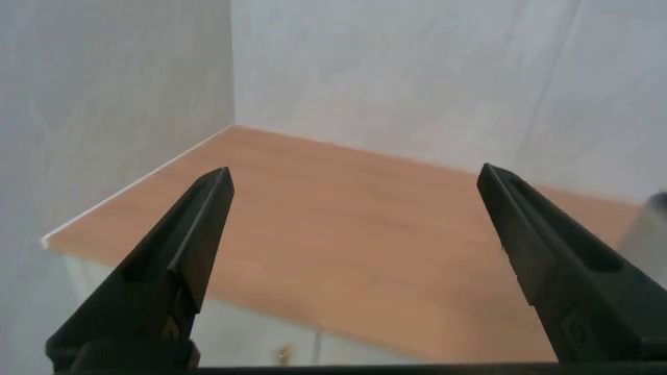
Of the point at x=28, y=305 and the point at x=147, y=74, which is a longer way from the camera?
Answer: From the camera's viewpoint, the farther of the point at x=28, y=305 and the point at x=147, y=74 is the point at x=147, y=74.
Of the point at x=101, y=215 and the point at x=180, y=33, which is a longer way from the camera?
Answer: From the camera's viewpoint, the farther of the point at x=101, y=215 and the point at x=180, y=33 is the point at x=180, y=33.
Looking at this photo, what's the depth of the point at x=619, y=124?
Answer: Looking through the camera, the point at x=619, y=124 is about 76.6 centimetres away.
what depth is the point at x=275, y=34 at
Answer: The depth of the point at x=275, y=34 is 84.5 centimetres.
how far between the point at x=619, y=124 and the point at x=614, y=172
Answer: Going straight from the point at x=619, y=124 to the point at x=614, y=172 covers 12.3 centimetres.
